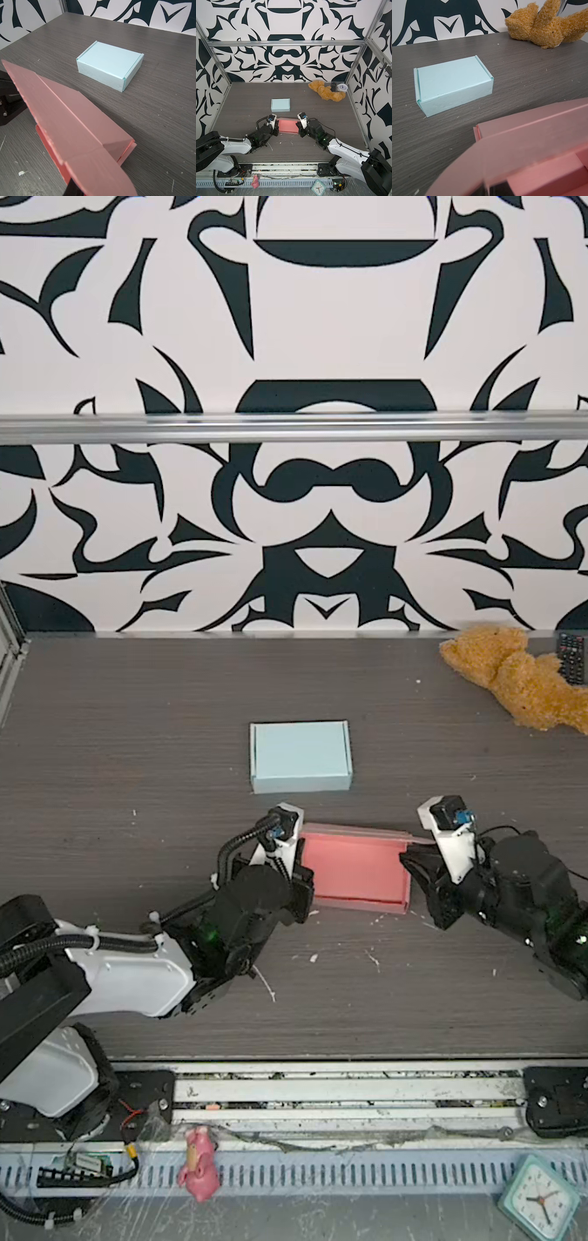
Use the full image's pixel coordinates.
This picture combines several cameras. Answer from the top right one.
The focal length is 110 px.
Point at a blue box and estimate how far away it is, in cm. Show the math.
Position in the image: (451, 81)
Opposite edges: (415, 93), (493, 77)
Apparent size = √((493 - 415)² + (93 - 77)²) = 80 px
Real size ≈ 15.4 cm
Distance from the camera = focal length · real size / apparent size = 110 · 15.4 / 80 = 21.2 cm
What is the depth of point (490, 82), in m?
0.24
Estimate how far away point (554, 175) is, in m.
0.16
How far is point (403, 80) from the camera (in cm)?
28.6
